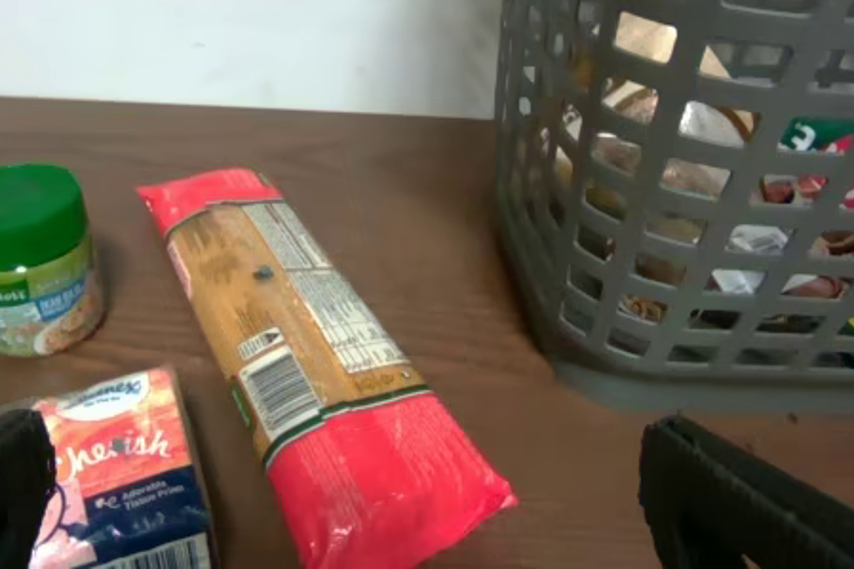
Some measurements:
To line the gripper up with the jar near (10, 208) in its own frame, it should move 0.159 metres left and 0.047 metres down.
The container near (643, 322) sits 0.276 metres from the camera.
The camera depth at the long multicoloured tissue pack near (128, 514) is 0.201 metres.
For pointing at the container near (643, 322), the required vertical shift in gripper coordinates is down.
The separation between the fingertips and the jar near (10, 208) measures 0.255 metres.
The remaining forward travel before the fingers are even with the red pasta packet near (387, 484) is 0.100 metres.
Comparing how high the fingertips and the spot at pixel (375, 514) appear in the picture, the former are higher.
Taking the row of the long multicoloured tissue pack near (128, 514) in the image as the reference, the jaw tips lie above it.
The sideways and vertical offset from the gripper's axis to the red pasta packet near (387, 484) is 0.016 metres right and 0.122 metres down.
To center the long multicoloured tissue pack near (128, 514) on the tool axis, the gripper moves 0.071 metres left and 0.101 metres down.
